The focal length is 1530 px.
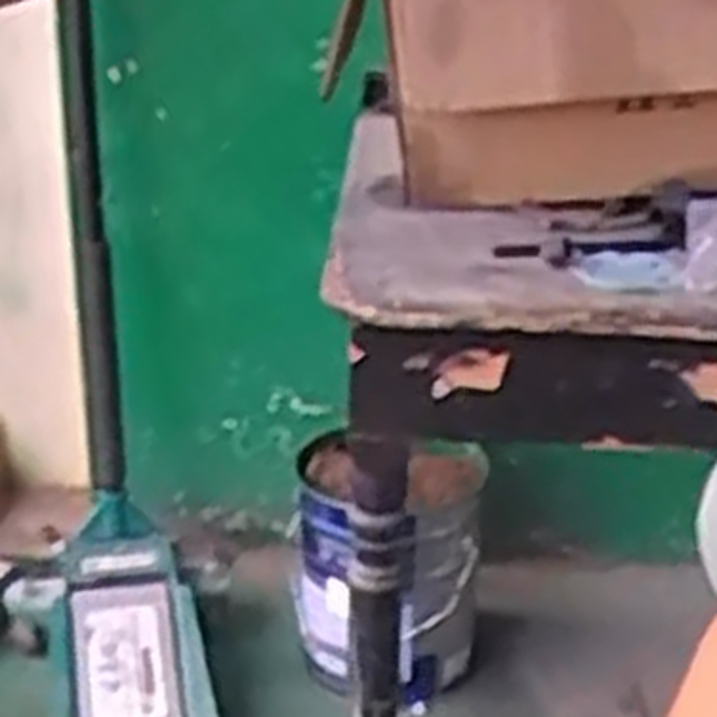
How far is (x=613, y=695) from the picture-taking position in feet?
6.826

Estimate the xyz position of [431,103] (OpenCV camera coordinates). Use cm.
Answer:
(7.9, -27.2, 164.6)

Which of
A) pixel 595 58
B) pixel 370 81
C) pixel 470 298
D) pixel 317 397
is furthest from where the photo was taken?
pixel 317 397

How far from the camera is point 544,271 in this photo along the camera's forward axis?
5.046 feet

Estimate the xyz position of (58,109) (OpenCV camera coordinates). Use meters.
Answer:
(-0.438, -0.363, 2.255)

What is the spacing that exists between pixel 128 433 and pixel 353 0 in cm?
85.6

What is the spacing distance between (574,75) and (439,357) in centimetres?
37.6

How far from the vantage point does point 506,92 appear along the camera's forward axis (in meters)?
1.668

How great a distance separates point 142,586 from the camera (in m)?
2.171

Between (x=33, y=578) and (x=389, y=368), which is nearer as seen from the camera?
(x=389, y=368)

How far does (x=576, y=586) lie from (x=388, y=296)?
3.008ft

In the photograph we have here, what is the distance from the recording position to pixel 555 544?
2.333 metres

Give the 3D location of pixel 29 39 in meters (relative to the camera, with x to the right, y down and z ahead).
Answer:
(-0.448, -0.435, 2.110)

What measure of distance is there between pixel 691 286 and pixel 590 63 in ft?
0.976

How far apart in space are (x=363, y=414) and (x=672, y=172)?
461mm

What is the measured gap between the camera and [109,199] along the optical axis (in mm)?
2181

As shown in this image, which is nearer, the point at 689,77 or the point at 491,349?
the point at 491,349

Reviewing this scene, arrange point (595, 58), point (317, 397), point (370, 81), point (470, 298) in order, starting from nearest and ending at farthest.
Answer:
point (470, 298) → point (595, 58) → point (370, 81) → point (317, 397)

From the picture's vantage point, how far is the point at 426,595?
200.8 centimetres

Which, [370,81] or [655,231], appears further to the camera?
[370,81]

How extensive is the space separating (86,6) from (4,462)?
0.846m

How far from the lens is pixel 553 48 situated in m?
1.661

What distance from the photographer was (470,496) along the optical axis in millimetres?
2040
